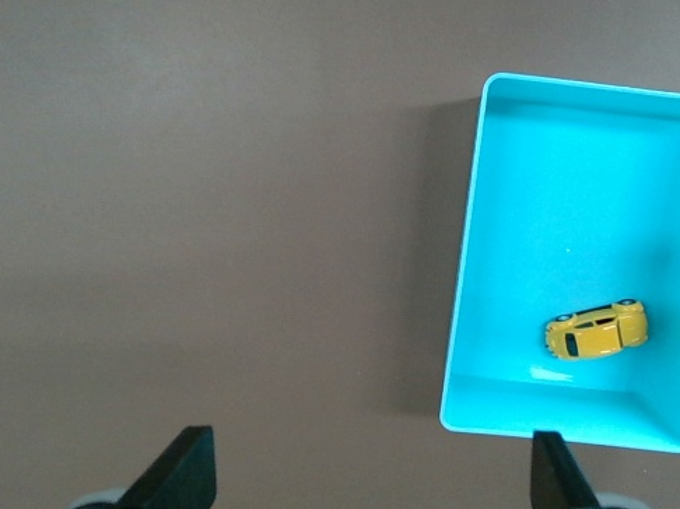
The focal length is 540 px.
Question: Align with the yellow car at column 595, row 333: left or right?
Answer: Right, that's it.

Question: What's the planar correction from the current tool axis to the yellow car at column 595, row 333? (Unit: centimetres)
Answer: The gripper should go 20.0 centimetres right and 7.4 centimetres down.

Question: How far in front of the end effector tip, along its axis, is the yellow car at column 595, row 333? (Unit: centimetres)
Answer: Close to 37.8 centimetres.

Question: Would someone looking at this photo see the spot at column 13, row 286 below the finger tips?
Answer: No.

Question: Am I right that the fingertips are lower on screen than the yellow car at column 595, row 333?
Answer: Yes.

